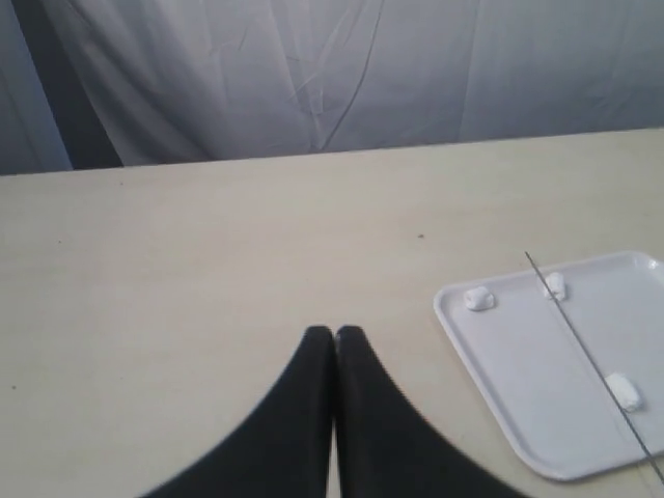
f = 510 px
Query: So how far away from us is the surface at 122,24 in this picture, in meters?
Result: Approx. 0.781 m.
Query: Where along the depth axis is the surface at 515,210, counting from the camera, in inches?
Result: Approx. 25.2 in.
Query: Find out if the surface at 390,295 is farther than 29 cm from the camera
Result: Yes.
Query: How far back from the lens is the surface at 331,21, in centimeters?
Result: Approx. 76.6 cm.
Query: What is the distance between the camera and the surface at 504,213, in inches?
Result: Approx. 25.0 in.
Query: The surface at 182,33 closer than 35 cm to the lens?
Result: No.
